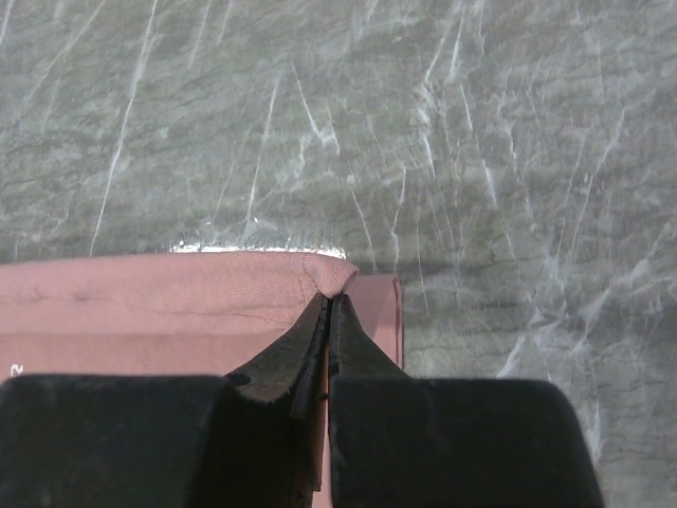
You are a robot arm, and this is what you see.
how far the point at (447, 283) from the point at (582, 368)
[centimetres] Roughly 7.8cm.
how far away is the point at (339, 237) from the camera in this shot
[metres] Roughly 0.246m.
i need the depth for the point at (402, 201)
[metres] Roughly 0.236m.
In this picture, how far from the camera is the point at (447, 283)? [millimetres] Roughly 227mm.
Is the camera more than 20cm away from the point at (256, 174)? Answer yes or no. Yes.
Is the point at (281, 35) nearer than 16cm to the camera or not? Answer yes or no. No.
